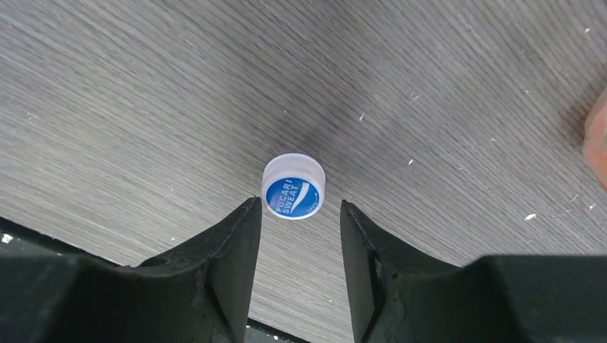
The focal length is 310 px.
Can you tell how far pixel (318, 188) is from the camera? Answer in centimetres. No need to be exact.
13cm.
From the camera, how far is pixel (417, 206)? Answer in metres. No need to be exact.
0.16m.
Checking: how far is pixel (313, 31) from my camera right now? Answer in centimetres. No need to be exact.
11cm.
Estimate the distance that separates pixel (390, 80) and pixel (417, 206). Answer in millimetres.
73mm.
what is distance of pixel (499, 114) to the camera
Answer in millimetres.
132mm.
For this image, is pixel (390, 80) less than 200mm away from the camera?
Yes.
